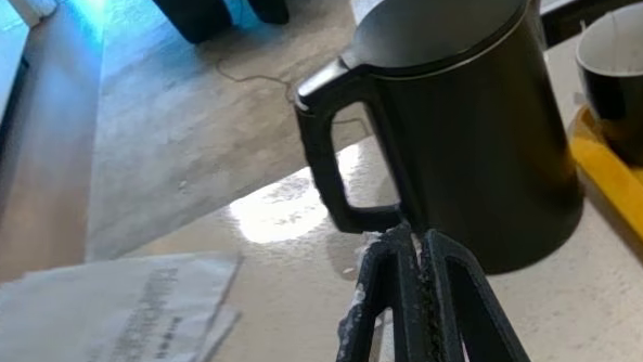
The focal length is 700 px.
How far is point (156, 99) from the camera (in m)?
3.047
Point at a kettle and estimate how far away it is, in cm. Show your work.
Location: (459, 113)
Endpoints: (305, 155), (556, 105)
Size in the image = √((556 − 305)² + (155 − 105)²) = 256 px
Real size ≈ 17.6 cm
Distance from the camera = focal length × real size / size in the image = 700 × 17.6 / 256 = 48.1 cm
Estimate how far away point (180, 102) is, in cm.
294.9
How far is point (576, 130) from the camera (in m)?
0.585
